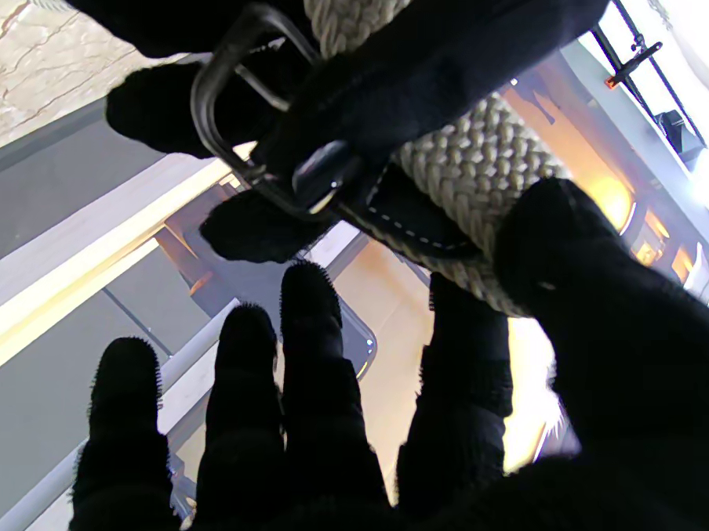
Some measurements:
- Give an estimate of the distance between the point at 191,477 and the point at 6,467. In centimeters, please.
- 13.7cm
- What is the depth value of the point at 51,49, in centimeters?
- 29.8cm
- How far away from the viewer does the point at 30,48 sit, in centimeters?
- 28.0cm
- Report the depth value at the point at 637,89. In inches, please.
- 38.3in
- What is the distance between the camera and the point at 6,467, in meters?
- 0.292m
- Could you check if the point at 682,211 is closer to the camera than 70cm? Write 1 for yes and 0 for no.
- 0
